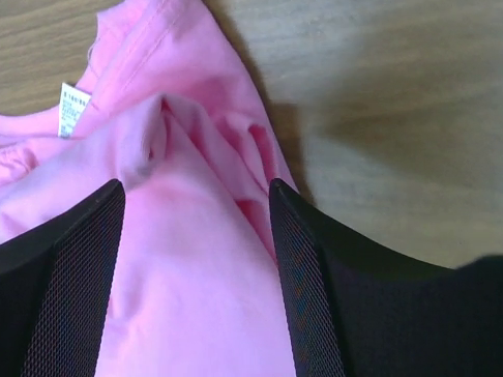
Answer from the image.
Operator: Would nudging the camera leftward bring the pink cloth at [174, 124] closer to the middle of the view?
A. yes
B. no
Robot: A
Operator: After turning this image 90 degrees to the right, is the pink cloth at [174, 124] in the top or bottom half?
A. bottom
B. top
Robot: B
